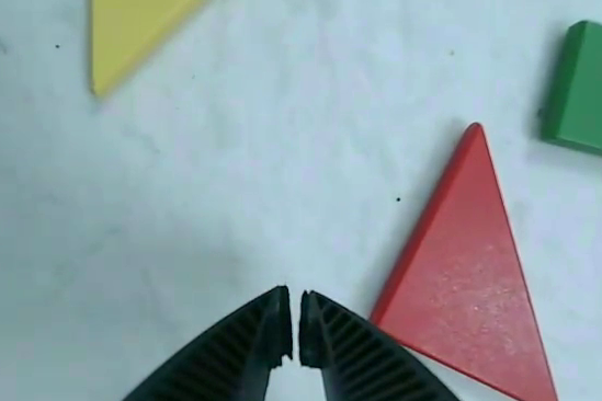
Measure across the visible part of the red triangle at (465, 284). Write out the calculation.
Real span ~ 4.4 cm
Edge pixels: (373, 310), (521, 269)
Span in the image = sqrt((521 - 373)**2 + (310 - 269)**2) = 154 px
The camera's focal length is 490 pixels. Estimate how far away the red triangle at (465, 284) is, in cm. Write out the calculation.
Distance from the camera = focal length * real span / span in the image = 490 * 4.4 / 154 = 14.0 cm
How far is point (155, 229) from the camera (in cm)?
14.3
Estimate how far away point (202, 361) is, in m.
0.098
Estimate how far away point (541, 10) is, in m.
0.141
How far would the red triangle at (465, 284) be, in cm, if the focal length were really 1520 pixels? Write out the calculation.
Distance from the camera = focal length * real span / span in the image = 1520 * 4.4 / 154 = 43.4 cm
